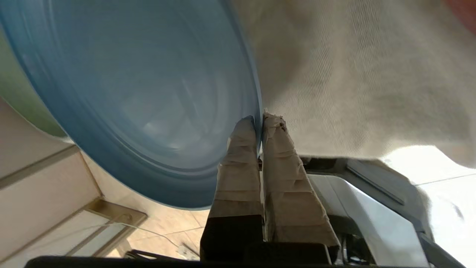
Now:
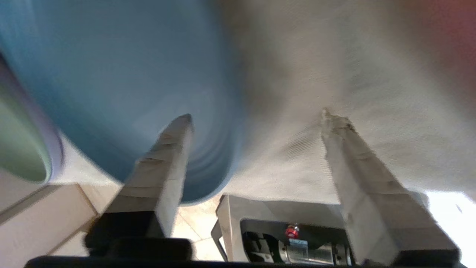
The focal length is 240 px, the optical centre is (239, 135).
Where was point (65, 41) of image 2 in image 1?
out of view
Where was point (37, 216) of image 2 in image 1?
[46, 190]
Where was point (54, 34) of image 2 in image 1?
out of view
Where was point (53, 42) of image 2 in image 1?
out of view
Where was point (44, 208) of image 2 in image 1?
[53, 182]
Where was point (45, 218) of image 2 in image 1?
[54, 192]
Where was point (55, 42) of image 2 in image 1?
out of view
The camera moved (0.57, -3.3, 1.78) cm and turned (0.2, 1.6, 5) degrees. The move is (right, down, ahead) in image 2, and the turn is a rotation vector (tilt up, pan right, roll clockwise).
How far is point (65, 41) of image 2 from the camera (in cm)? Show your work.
Match in image 1: out of view, so can't triangulate
Estimated depth ≈ 16.2 cm
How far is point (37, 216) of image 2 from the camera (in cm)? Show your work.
Match in image 1: (46, 190)
Lens distortion: small
With the camera's turn undone = (46, 190) rotated by (-0.2, -1.6, -5) degrees = (40, 209)
Shift in y = 209 - 216 = -7 px, too small to triangulate
Estimated depth ≈ 136.0 cm
